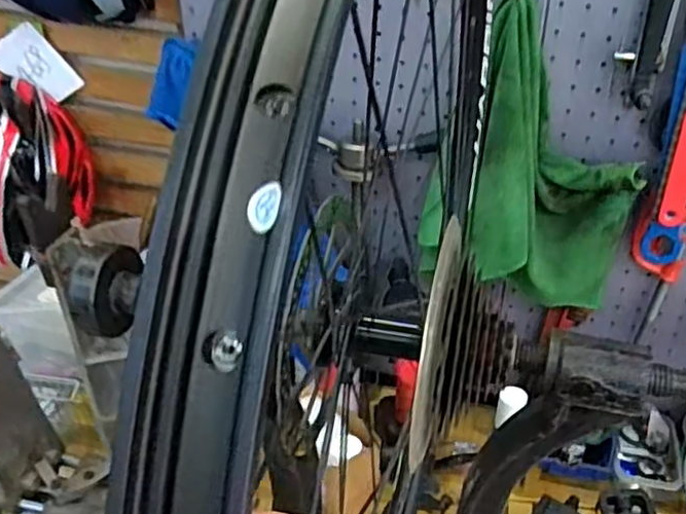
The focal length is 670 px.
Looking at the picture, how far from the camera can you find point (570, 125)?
0.810 metres

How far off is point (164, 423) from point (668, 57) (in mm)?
744

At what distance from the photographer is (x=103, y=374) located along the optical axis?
0.640m

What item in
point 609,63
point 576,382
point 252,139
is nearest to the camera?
point 252,139

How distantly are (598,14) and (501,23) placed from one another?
0.113 m

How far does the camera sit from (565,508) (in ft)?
2.586

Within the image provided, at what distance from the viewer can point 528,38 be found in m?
0.735

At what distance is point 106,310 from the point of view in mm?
429

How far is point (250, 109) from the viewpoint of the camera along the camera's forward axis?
14.9 centimetres

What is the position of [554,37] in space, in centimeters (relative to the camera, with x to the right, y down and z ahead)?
(24.9, -25.5, 76.8)

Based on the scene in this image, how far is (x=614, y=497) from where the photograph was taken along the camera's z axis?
2.652 ft

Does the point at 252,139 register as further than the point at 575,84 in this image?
No

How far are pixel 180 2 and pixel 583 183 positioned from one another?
1.788 feet

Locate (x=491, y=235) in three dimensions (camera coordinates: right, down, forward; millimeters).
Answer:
(185, -26, 809)

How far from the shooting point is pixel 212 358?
143 mm

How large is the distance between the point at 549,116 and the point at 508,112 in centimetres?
9.0

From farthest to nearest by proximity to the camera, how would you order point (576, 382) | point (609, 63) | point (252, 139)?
point (609, 63)
point (576, 382)
point (252, 139)

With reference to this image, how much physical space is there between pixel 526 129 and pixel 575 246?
16.4cm

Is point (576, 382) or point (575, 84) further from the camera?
point (575, 84)

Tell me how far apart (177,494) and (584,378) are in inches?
10.76

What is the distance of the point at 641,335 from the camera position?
906 millimetres

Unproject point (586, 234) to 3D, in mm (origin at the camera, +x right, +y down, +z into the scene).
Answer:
(306, -28, 804)

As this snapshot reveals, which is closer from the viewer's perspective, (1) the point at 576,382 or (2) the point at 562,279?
(1) the point at 576,382
